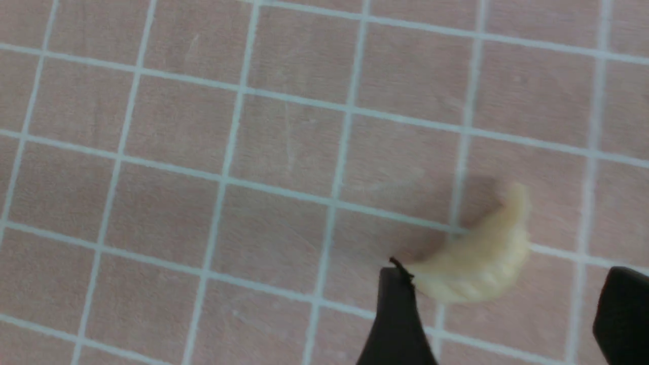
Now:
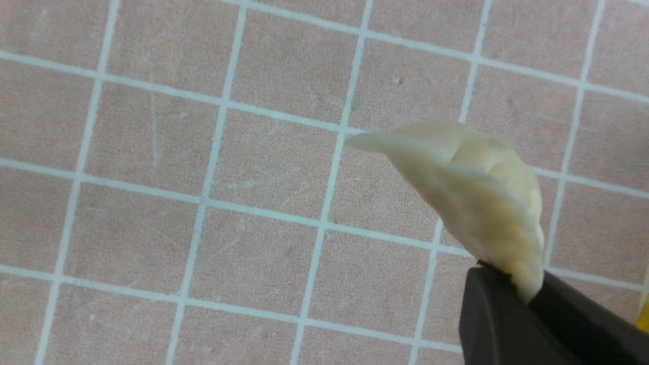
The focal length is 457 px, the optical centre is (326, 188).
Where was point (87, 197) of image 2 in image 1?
[231, 198]
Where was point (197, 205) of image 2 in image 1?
[328, 206]
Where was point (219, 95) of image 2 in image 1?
[344, 102]
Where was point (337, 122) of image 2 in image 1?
[461, 124]
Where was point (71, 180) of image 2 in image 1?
[218, 182]
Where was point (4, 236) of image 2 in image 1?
[160, 235]
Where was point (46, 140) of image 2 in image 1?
[196, 149]
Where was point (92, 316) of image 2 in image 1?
[235, 312]
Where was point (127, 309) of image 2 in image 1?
[265, 302]
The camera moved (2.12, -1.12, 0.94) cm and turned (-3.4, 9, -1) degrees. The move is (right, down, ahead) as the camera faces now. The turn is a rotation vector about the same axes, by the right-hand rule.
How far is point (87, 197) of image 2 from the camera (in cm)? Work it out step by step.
Match in image 1: (231, 198)
Lens distortion: small
With the camera's turn undone = (231, 198) rotated by (3.4, -9, 1) degrees = (153, 168)
Shift in x = 153 - 87 = 66 px
Pixels from centre = 153 - 326 = -173 px
Depth = (focal length * move right - pixels from centre * move ahead) / shift = (457 * 2.12 - (-173) * 0.94) / 66 = (968.84 - (-162.62)) / 66 = 1131.46 / 66 = 17.1 cm
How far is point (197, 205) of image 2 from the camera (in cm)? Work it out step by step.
Match in image 1: (328, 206)
Lens distortion: small
With the camera's turn undone = (328, 206) rotated by (3.4, -9, 1) degrees = (256, 178)
Shift in x = 256 - 197 = 59 px
Pixels from centre = 256 - 326 = -70 px
Depth = (focal length * move right - pixels from centre * move ahead) / shift = (457 * 2.12 - (-70) * 0.94) / 59 = (968.84 - (-65.8)) / 59 = 1034.64 / 59 = 17.5 cm
